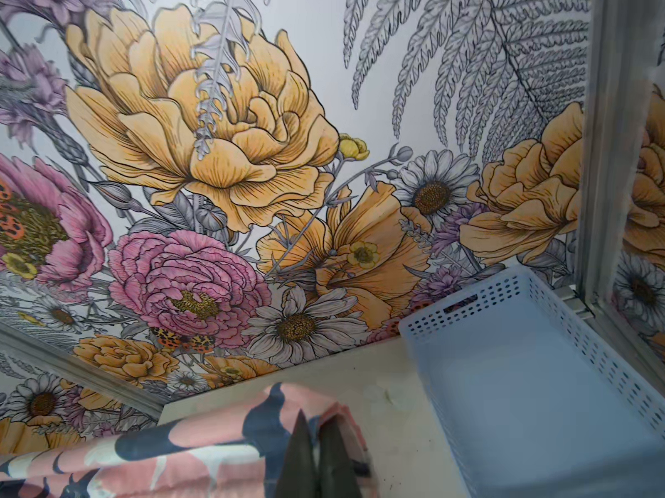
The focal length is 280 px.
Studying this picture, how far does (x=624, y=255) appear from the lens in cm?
45.9

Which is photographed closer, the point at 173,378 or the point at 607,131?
the point at 607,131

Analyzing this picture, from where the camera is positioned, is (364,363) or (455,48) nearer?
(455,48)

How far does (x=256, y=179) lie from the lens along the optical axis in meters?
0.419

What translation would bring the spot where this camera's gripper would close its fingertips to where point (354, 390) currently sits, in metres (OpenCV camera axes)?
(0.054, 0.243, 0.523)

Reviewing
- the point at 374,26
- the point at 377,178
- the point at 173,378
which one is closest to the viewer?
the point at 374,26

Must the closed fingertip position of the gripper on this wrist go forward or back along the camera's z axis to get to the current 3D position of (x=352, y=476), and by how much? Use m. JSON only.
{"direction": "back", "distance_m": 0.029}

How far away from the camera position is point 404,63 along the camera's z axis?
338 mm

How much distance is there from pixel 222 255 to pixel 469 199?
428mm

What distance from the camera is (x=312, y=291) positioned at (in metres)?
0.571

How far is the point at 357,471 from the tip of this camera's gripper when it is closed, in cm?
3.5

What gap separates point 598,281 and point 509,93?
14.72 inches

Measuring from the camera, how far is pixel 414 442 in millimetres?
499

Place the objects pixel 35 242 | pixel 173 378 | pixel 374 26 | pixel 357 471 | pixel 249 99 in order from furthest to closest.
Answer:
pixel 173 378
pixel 35 242
pixel 249 99
pixel 374 26
pixel 357 471

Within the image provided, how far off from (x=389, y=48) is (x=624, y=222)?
410 millimetres

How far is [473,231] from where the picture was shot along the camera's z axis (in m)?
0.488

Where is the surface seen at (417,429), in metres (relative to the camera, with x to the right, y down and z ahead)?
(0.154, 0.312, 0.509)

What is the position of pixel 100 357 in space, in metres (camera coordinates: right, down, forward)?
(-0.646, 0.281, 0.725)

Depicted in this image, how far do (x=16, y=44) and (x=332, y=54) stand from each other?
36.2 cm

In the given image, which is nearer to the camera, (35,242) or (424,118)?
(424,118)

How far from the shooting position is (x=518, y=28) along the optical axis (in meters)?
0.322

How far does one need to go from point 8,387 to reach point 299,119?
902 millimetres

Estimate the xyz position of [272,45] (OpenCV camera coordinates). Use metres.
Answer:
(-0.068, -0.214, 0.321)

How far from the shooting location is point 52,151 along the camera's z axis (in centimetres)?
38.4

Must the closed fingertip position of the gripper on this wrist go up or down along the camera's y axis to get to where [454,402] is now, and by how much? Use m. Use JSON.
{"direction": "down", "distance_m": 0.207}

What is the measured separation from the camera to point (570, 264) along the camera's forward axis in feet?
1.773

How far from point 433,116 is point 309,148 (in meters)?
0.164
